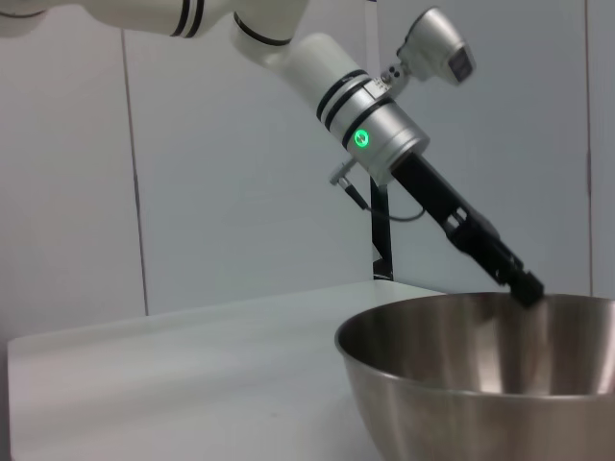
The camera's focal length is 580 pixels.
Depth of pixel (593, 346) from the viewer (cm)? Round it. 41
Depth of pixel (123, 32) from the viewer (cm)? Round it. 80
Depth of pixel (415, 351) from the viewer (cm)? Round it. 44
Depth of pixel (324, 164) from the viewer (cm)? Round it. 97
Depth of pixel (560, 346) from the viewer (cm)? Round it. 42
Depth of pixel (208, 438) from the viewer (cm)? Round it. 44
